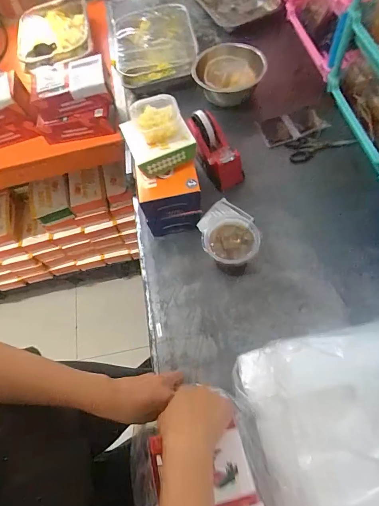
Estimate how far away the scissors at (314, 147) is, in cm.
69.9
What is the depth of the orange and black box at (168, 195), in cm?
60.7
